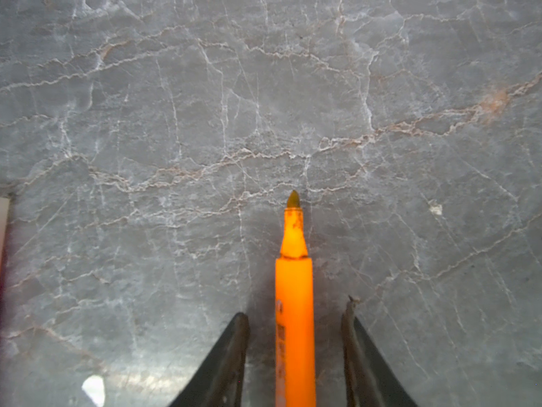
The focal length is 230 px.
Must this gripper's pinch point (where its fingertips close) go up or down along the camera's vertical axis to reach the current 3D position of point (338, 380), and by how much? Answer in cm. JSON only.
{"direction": "down", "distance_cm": 1.9}

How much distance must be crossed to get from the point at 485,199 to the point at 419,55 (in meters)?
0.072

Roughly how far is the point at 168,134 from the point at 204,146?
18 millimetres

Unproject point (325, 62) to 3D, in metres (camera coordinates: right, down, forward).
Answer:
(0.028, -0.065, 0.110)

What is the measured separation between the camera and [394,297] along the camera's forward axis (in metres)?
0.095

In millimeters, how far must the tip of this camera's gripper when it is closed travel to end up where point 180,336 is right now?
47

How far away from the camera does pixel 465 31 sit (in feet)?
0.348

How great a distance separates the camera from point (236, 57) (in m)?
0.115

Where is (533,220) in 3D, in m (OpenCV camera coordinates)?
(0.117, 0.007, 0.093)

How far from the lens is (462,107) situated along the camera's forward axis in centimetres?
10.2

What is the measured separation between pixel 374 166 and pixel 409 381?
85mm

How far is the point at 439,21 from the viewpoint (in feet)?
0.354

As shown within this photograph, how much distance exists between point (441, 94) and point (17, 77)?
21.0 centimetres

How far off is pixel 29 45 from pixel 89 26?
0.102 feet

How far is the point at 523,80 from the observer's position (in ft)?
0.329

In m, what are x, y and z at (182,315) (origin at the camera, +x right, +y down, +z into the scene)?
(-0.037, 0.045, 0.103)

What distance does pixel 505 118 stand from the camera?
9.9 cm

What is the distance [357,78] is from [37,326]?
0.177 m

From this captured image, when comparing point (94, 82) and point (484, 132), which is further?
point (94, 82)

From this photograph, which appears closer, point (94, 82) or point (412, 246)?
point (412, 246)

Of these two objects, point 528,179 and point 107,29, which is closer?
point 528,179

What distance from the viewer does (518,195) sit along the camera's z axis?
0.095 m

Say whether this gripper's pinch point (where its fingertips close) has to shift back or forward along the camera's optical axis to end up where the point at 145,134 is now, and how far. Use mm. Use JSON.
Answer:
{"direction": "forward", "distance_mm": 18}

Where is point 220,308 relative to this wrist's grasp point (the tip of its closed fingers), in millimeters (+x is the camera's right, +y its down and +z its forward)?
(-30, -7, 5)

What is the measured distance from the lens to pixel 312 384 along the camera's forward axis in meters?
0.085
